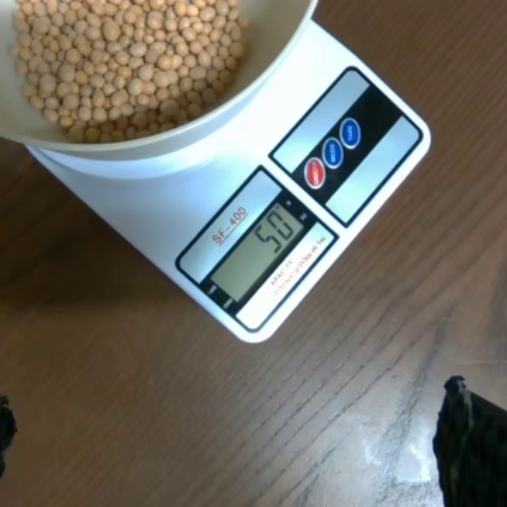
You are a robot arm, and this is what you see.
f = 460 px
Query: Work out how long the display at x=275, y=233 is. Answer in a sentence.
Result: The real-world length of the display at x=275, y=233 comes to approximately 54 mm.
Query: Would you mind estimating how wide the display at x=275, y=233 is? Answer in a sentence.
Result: The display at x=275, y=233 measures 20 mm across.
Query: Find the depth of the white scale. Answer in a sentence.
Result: The white scale lies at roughly 237 mm from the camera.
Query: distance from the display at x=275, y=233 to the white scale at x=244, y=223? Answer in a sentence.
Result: The distance separating the display at x=275, y=233 and the white scale at x=244, y=223 is roughly 17 mm.
